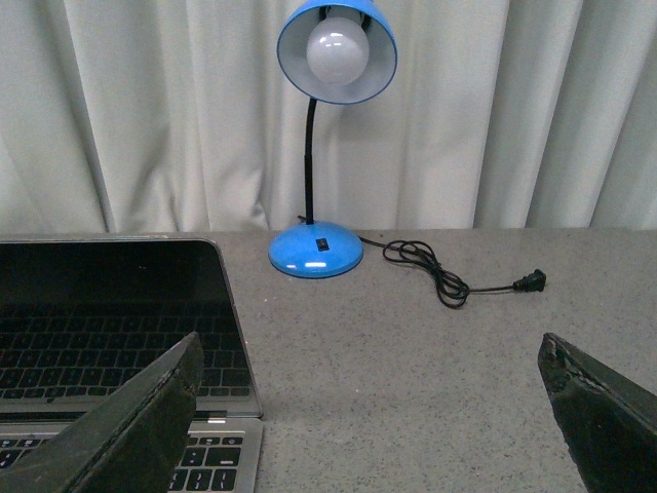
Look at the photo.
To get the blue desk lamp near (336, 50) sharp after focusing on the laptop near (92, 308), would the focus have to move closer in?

no

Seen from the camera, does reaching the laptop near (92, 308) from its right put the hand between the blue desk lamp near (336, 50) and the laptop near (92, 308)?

yes

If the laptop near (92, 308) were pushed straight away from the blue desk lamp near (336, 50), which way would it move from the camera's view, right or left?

left

